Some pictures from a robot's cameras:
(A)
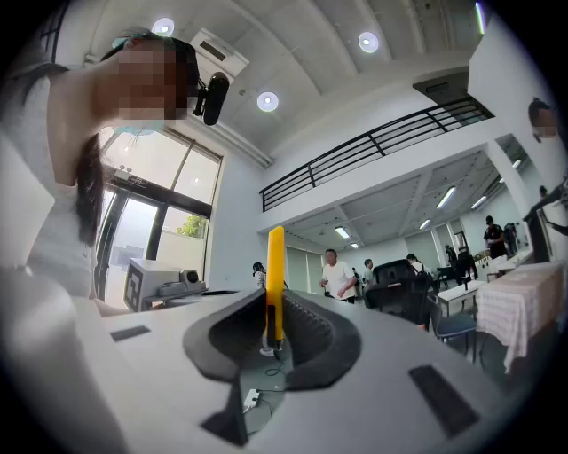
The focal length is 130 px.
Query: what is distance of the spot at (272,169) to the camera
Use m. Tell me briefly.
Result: Roughly 3.99 m.
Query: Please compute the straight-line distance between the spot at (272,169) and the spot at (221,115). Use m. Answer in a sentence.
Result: I'd say 2.27 m.
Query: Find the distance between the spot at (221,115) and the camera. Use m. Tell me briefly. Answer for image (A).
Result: Roughly 3.09 m.
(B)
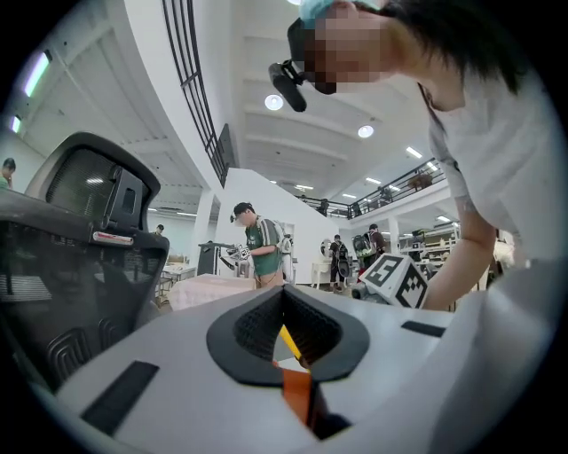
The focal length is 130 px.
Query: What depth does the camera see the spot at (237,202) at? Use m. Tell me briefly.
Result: 3.84 m.
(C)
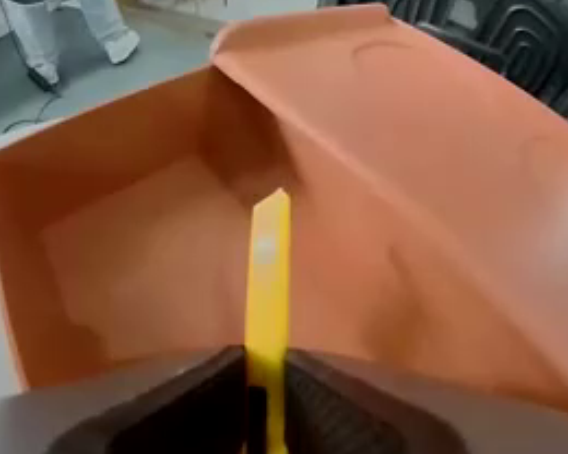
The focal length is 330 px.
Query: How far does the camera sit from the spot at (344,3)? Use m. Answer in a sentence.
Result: Its depth is about 0.42 m.
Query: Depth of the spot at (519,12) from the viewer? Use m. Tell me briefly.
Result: Roughly 0.30 m.
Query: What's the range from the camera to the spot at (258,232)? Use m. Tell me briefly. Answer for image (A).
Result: 3.39 m.
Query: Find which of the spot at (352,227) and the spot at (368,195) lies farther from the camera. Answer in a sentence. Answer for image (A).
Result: The spot at (352,227) is farther.
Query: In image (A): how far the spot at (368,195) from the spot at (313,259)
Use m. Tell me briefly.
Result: approx 4.24 m
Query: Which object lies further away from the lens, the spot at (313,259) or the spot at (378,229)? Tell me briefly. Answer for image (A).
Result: Probably the spot at (313,259).
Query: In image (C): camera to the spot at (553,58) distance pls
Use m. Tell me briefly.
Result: Looks like 0.32 m.
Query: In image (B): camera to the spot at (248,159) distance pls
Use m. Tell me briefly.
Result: Depth: 6.40 m.
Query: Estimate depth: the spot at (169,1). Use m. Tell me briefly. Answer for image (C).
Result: Around 2.63 m.
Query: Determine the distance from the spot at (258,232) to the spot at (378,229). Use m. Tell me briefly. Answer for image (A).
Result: 4.32 m
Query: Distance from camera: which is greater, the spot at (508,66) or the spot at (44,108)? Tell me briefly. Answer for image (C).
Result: The spot at (44,108).
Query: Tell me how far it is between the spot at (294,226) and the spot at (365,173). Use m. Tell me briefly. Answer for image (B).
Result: About 5.20 m, straight-line.
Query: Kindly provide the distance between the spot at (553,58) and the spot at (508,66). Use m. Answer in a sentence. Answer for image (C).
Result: I'd say 0.06 m.
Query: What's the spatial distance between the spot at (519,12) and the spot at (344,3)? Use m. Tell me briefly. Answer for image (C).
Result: 0.24 m
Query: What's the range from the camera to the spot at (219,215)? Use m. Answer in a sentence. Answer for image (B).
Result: It's about 3.71 m away.
